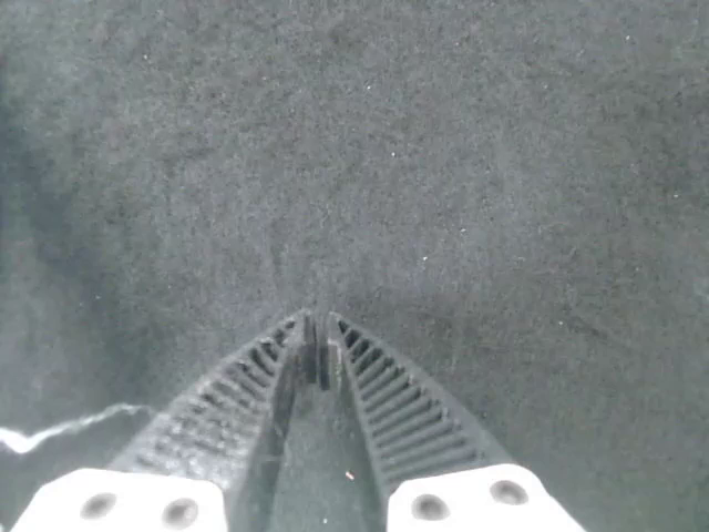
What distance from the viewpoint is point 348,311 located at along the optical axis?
0.463 ft

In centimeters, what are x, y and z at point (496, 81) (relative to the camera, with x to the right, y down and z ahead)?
(4.5, -5.5, 15.3)

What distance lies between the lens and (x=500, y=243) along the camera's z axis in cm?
14.3

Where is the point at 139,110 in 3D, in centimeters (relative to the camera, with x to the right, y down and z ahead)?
(-6.4, -4.6, 15.5)

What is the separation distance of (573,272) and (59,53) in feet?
0.554

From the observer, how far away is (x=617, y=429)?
0.137m

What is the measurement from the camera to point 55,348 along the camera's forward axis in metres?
0.140

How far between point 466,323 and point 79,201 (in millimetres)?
117

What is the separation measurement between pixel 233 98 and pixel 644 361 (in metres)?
0.141

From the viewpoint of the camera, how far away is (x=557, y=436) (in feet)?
0.450

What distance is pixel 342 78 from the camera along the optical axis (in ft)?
0.506

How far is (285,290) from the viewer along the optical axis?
14.2cm

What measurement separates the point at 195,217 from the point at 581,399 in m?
0.119

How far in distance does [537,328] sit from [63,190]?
5.61 inches

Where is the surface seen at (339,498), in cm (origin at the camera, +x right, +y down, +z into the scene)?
(-0.2, 6.3, 13.4)

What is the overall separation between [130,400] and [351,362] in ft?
0.222

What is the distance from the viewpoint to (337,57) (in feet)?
0.509

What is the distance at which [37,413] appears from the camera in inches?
5.38
